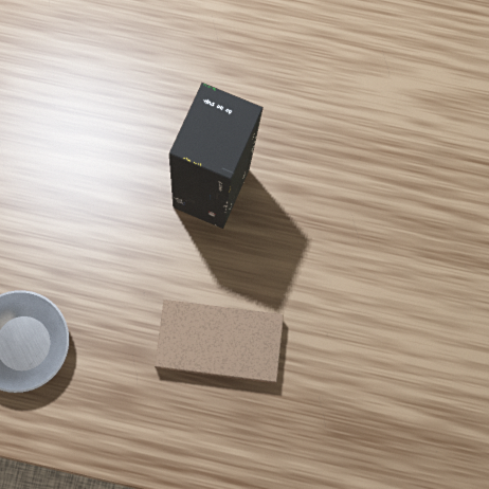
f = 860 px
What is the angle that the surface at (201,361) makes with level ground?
0°.
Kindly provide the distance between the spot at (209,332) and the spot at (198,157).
19.7 cm.
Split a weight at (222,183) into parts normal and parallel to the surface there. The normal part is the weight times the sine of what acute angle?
0°.
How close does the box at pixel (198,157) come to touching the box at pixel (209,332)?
8.1 cm.
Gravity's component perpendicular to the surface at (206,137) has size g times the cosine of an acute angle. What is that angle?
0°.
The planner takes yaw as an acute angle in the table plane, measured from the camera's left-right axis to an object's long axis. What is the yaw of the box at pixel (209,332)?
6°.
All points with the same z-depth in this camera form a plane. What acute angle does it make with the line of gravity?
77°.
